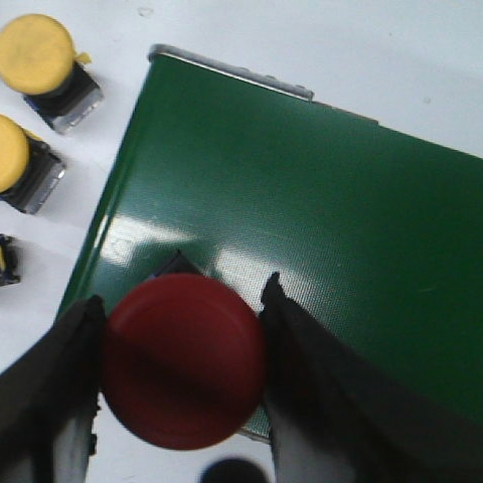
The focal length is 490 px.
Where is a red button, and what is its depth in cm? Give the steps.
Location: (184, 349)
Edges: (184, 274), (184, 449)
Size in pixels = 449 − 274 = 175 px
Physical size ≈ 3.8 cm
Depth = focal length × physical size ÷ size in pixels = 490 × 3.8 ÷ 175 = 10.6 cm
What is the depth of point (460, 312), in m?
0.222
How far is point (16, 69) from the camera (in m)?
0.230
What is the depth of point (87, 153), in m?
0.301
